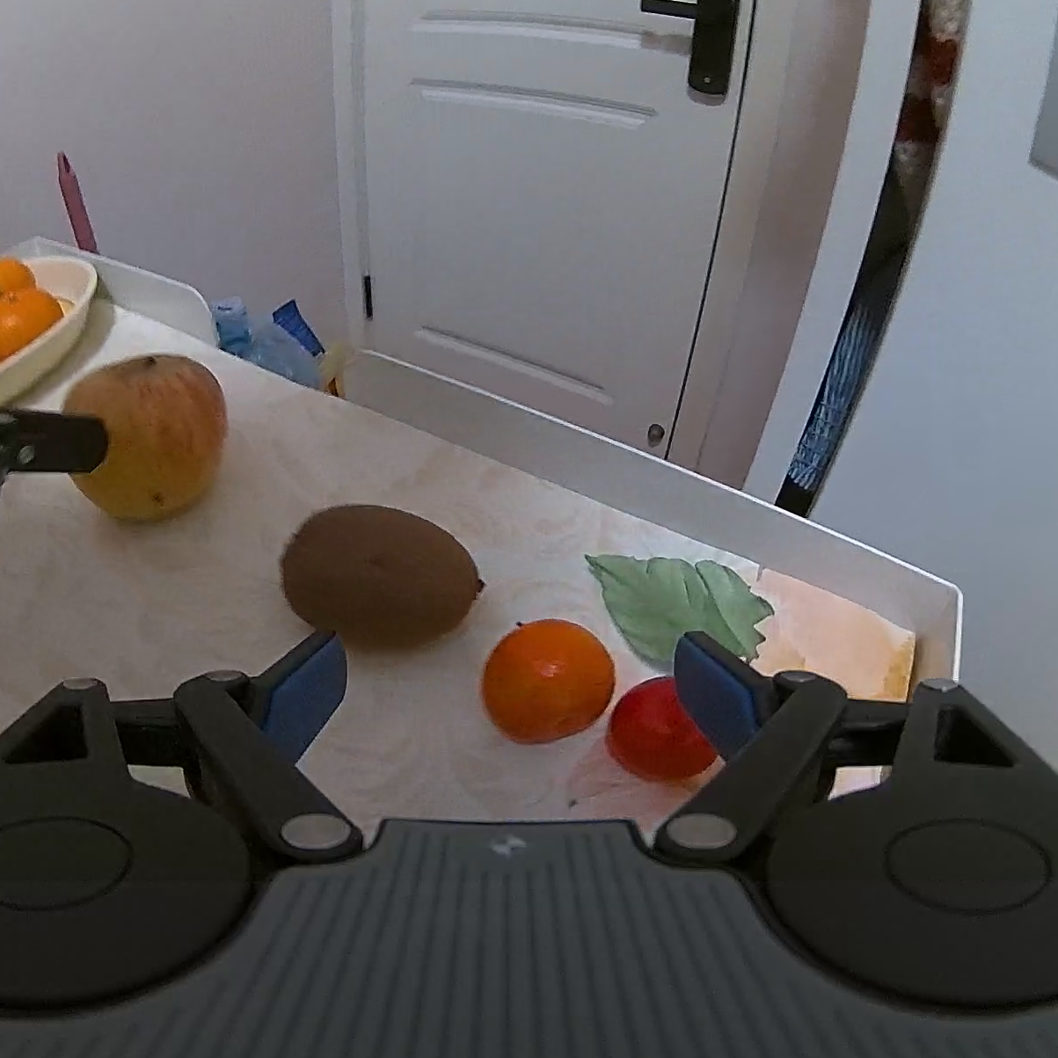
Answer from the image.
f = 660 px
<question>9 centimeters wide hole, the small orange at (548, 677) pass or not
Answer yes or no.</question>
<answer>yes</answer>
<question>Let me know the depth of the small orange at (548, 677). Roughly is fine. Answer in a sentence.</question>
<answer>The depth at the small orange at (548, 677) is 17 centimeters.</answer>
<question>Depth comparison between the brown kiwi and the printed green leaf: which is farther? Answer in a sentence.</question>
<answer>Between the printed green leaf and the brown kiwi, the one that lies farther from the camera is the printed green leaf.</answer>
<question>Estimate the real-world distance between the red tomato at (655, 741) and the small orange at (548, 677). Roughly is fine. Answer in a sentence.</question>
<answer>Taking depth into account, the red tomato at (655, 741) and the small orange at (548, 677) are 4 centimeters apart.</answer>
